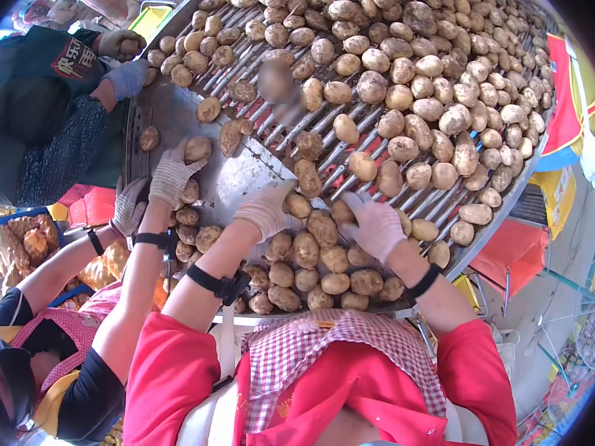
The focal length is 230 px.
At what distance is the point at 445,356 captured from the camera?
0.221 meters

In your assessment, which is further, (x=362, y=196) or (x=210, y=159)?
(x=210, y=159)

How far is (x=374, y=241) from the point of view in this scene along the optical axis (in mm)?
378

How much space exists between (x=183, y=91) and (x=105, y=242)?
0.436m

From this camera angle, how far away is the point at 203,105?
0.411 metres

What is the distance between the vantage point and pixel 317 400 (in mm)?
161

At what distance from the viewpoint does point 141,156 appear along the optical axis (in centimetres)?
49.1

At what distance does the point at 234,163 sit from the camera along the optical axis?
485mm

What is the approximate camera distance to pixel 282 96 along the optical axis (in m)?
0.405

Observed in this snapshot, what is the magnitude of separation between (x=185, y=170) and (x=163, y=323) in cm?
31.1

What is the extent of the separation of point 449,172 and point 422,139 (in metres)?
0.088

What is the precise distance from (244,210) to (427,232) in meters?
0.368

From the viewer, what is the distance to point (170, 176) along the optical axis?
41.5cm

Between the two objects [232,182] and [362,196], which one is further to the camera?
[232,182]

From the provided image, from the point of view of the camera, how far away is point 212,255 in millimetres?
323

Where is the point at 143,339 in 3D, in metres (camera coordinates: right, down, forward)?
(-0.199, 0.153, 0.220)

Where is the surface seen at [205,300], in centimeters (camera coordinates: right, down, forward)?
(-13.8, 11.8, 31.3)

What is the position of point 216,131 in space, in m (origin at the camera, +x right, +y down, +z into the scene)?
(-0.183, -0.212, 0.471)

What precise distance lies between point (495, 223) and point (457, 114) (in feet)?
0.855

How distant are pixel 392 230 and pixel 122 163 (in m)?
0.655
